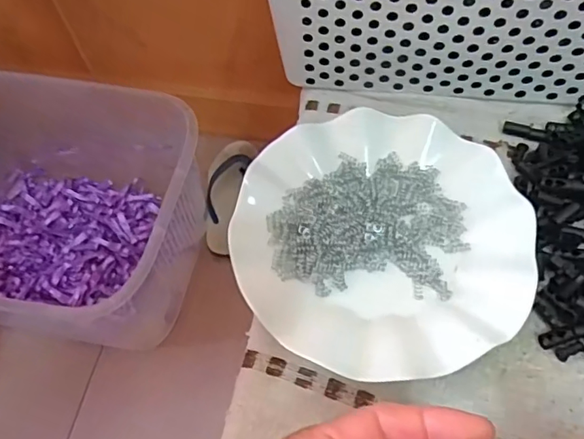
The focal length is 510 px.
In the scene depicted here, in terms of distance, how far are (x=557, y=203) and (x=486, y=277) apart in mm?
73

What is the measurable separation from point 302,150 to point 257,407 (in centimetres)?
17.2

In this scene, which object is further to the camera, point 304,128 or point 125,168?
point 125,168

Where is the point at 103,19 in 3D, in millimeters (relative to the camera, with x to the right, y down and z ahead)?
(-303, -320, 828)

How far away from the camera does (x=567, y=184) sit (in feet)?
1.079

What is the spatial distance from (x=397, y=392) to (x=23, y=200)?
0.831m

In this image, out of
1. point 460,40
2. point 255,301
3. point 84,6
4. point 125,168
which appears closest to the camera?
point 255,301

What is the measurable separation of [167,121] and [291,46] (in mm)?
660

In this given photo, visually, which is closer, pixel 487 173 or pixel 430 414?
pixel 430 414

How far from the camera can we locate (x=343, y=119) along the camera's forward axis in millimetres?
369

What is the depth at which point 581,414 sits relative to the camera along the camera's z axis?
11.09 inches

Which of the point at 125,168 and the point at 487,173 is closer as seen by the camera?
the point at 487,173

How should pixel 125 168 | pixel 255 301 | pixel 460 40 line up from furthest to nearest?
pixel 125 168 > pixel 460 40 > pixel 255 301

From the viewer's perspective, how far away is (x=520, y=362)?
298 mm

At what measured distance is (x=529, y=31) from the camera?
1.075 feet

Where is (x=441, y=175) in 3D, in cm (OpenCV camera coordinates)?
(10.3, -3.0, 35.2)

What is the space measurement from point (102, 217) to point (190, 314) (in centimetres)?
23.7

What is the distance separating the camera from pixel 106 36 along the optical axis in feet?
2.807

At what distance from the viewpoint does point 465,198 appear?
34.1 centimetres

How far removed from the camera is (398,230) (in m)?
0.337

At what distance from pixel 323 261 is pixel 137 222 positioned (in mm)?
648

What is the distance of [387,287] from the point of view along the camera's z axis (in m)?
0.322

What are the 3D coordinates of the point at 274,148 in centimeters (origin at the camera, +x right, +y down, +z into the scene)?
(-1.2, -4.9, 35.5)
